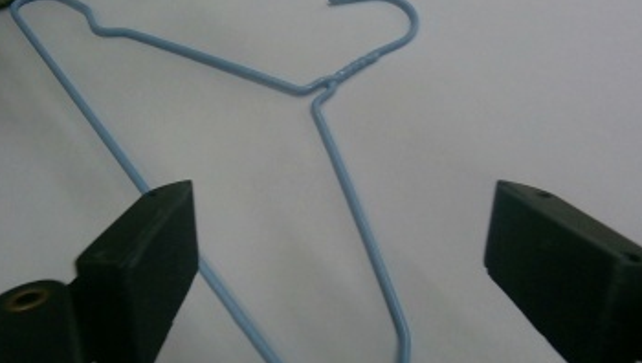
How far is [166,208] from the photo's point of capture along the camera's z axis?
0.082 metres

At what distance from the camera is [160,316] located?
0.250 ft

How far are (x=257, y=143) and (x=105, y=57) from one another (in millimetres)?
117

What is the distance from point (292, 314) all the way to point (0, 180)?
0.169 m

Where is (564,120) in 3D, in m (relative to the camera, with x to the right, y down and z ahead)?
(0.133, -0.034, 0.224)

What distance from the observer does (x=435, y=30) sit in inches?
10.04

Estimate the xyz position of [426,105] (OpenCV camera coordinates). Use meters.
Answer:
(0.059, -0.043, 0.228)

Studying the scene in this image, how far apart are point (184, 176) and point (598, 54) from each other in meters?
0.254

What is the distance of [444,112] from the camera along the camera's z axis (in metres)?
0.226

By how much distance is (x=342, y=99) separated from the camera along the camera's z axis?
22.9 centimetres

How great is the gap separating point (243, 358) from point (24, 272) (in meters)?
0.113

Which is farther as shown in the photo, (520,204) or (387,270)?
(387,270)

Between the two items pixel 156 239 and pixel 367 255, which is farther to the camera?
pixel 367 255

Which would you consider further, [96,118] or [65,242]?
[96,118]

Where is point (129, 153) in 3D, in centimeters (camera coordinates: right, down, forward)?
(-10.4, -1.5, 21.1)

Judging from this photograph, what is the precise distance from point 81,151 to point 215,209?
85mm

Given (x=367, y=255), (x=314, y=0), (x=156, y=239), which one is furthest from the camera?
(x=314, y=0)

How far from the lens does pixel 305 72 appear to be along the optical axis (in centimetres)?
23.8

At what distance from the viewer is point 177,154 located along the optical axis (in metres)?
0.211

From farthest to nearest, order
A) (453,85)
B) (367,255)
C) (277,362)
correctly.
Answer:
(453,85)
(367,255)
(277,362)

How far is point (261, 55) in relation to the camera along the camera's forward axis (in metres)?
0.243

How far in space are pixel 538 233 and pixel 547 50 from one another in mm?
210

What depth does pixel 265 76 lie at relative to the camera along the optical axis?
233 mm
